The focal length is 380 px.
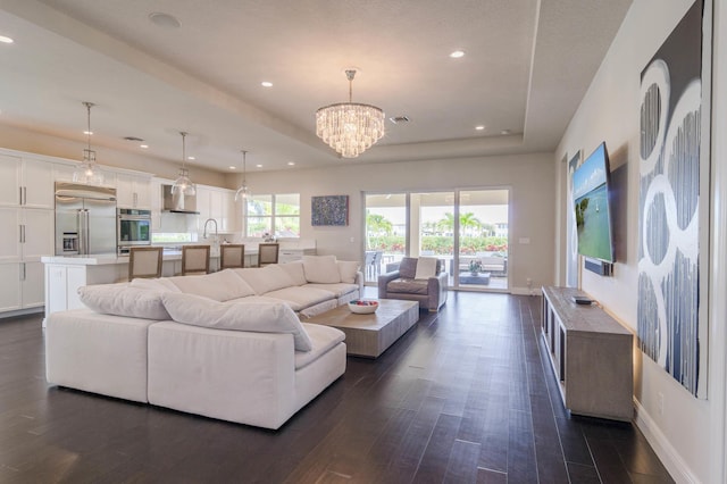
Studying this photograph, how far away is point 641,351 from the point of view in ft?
8.09

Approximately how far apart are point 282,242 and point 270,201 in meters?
1.16

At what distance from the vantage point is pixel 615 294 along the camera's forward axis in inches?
124

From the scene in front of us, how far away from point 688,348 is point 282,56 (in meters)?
3.96

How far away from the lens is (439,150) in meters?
7.66

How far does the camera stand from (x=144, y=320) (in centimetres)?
280

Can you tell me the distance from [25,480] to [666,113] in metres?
3.83

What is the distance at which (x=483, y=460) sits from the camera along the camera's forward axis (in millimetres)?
2096

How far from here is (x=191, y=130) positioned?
19.7 ft

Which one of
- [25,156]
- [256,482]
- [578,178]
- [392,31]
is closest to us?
[256,482]

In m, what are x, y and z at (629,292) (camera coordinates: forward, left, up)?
(2.75, -1.93, -0.37)

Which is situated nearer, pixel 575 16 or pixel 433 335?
pixel 575 16

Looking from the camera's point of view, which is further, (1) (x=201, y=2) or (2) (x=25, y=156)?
(2) (x=25, y=156)

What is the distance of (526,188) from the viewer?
7.65m

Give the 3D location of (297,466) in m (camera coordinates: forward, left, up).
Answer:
(2.02, 0.35, -1.20)

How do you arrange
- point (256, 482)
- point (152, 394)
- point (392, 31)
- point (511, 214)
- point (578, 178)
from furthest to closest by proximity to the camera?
point (511, 214) > point (578, 178) > point (392, 31) > point (152, 394) > point (256, 482)

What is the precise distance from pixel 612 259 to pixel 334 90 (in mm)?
3629

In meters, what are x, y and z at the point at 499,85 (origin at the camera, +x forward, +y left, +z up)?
(4.66, -1.67, 1.92)

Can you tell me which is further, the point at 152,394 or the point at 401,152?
the point at 401,152

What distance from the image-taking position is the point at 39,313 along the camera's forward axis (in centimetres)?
598

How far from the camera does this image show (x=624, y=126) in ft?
9.63

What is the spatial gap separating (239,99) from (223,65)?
1.10 meters

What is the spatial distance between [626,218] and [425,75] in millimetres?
2628
